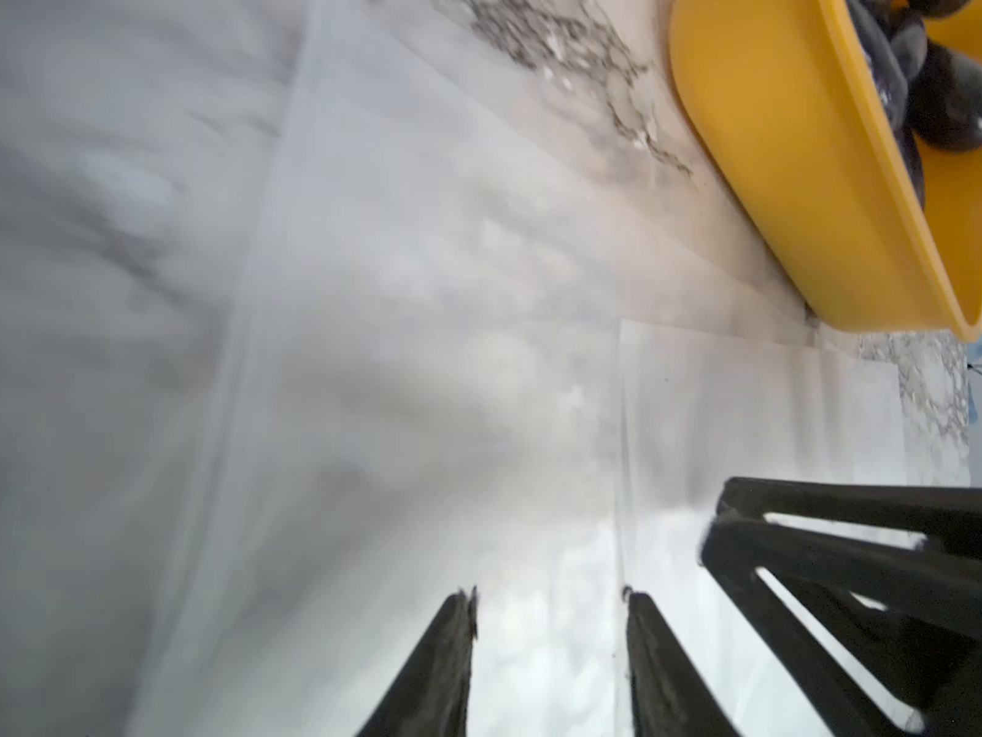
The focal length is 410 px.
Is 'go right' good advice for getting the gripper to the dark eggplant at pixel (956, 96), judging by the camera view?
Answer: Yes.
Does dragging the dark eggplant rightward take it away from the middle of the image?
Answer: Yes.
